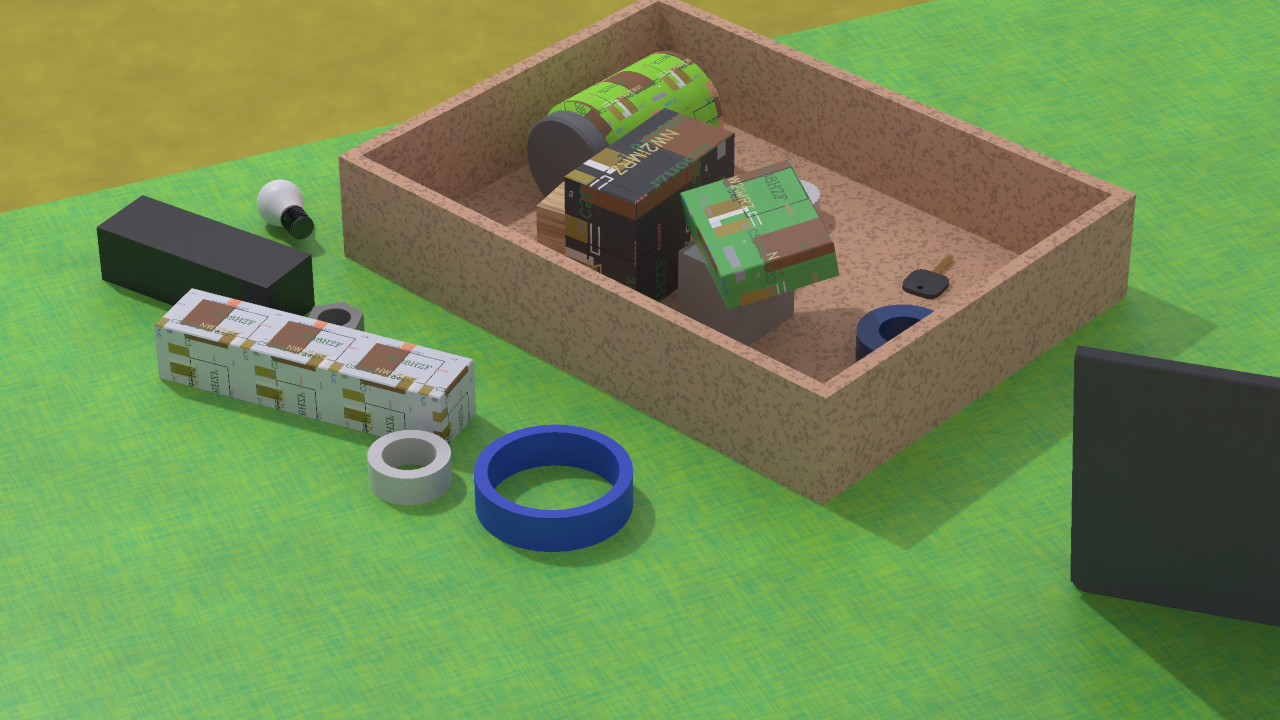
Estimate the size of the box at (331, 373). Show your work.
Actual size ≈ 20.2 cm
Edge pixels: (154, 329), (475, 410)
Size in the image = √((475 - 154)² + (410 - 329)²) = 331 px
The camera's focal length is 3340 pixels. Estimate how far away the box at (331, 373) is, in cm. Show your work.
Depth = focal length × actual size / size in the image = 3340 × 20.2 / 331 = 203.8 cm
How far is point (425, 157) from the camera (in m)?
2.158
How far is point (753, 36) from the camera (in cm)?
223.8
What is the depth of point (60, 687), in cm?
179.3
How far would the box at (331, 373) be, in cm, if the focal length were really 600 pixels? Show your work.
Depth = focal length × actual size / size in the image = 600 × 20.2 / 331 = 36.6 cm
